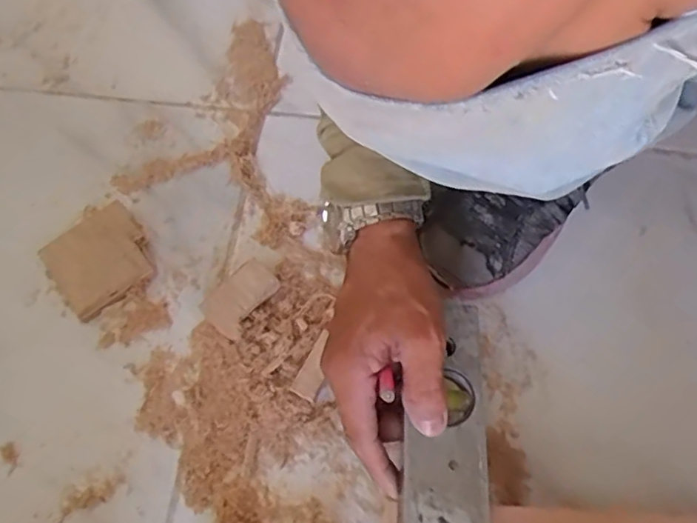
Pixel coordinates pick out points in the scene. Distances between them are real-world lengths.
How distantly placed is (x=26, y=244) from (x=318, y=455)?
0.298 m

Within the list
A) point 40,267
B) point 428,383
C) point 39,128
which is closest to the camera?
point 428,383

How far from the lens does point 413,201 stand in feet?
1.220

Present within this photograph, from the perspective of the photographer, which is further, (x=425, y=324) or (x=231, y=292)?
(x=231, y=292)

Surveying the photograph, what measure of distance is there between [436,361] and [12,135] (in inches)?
17.46

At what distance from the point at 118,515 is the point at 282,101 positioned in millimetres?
366

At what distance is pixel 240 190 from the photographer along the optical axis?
0.513m

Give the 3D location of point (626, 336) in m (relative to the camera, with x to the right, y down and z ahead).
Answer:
(0.217, 0.059, 0.460)

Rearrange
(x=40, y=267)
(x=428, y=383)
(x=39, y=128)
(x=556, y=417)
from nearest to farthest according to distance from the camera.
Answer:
(x=428, y=383)
(x=556, y=417)
(x=40, y=267)
(x=39, y=128)

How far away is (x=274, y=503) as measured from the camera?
16.24 inches

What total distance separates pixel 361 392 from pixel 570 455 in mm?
181

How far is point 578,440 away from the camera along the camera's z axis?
0.426 metres

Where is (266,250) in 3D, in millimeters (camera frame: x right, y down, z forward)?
(-68, -9, 488)

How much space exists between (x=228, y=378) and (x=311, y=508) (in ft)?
0.364

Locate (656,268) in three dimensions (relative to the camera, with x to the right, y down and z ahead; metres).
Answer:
(0.250, 0.006, 0.478)

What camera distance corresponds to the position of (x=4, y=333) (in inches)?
18.23

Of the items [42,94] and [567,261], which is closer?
[567,261]

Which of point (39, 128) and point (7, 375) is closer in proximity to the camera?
point (7, 375)

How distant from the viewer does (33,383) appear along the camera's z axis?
0.450 meters

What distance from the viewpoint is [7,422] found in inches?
17.18

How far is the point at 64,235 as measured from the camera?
47.7 centimetres

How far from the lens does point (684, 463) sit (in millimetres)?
414

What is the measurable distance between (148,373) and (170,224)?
128 millimetres
